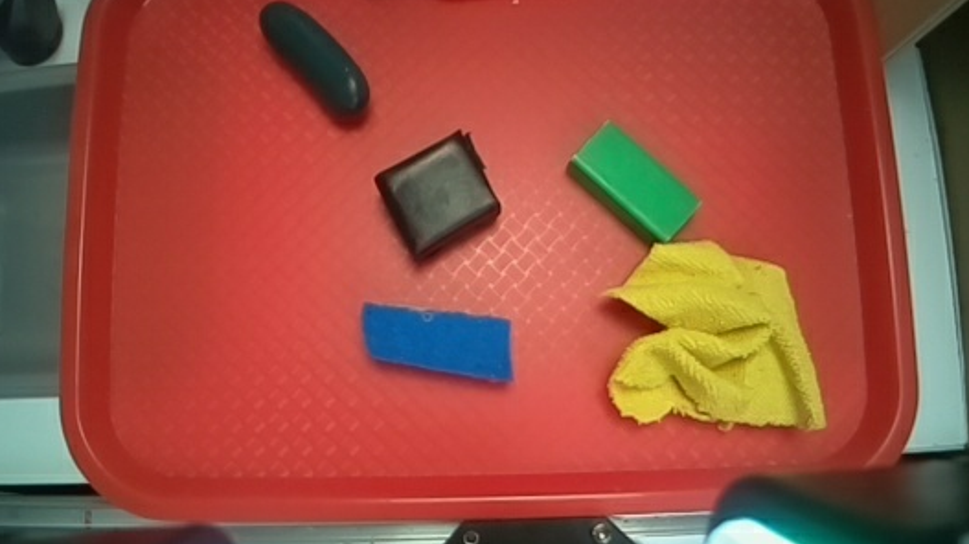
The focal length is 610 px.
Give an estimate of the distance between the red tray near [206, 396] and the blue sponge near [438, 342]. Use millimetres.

About 115 mm.

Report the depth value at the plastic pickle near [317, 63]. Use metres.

About 0.282 m.

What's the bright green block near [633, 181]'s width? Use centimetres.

About 3.3 cm.

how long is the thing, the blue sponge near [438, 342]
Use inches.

About 2.6 in.

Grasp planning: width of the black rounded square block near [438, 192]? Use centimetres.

About 4.6 cm.

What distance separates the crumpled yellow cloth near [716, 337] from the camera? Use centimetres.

About 27.9 cm.

